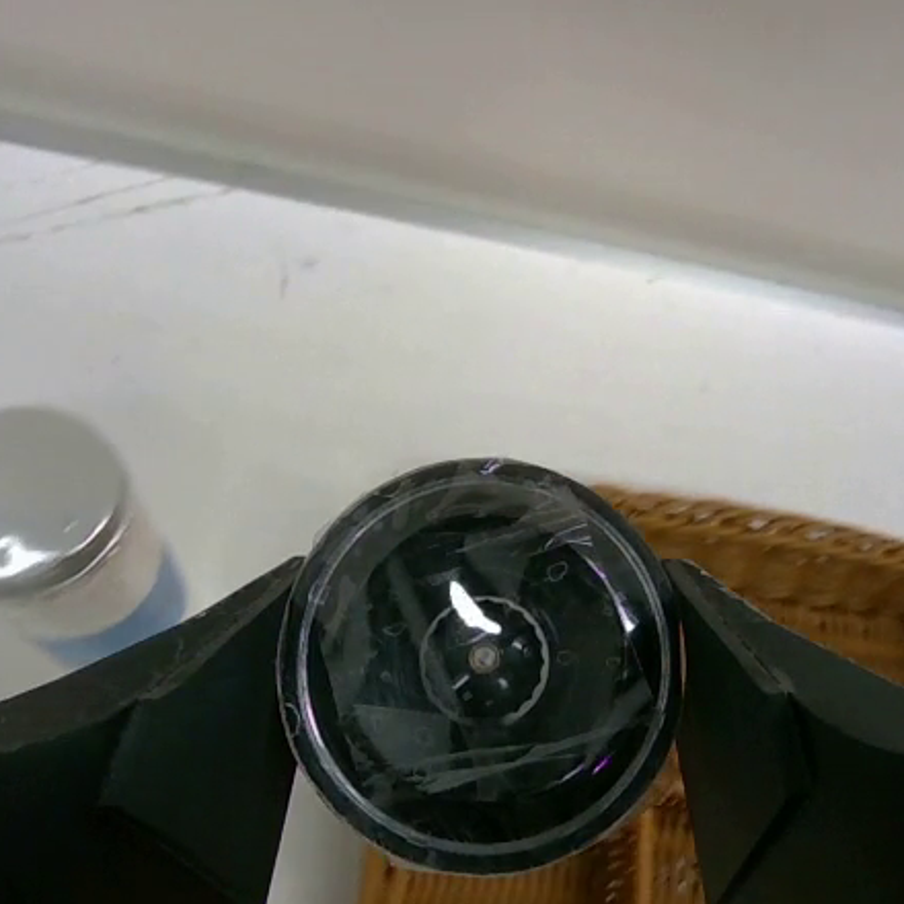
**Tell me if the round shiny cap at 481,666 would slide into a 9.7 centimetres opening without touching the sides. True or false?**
True.

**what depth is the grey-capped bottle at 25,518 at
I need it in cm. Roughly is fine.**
23 centimetres.

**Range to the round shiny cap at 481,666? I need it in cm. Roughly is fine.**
13 centimetres.

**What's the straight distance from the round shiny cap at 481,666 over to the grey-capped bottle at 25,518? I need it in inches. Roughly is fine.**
7 inches.

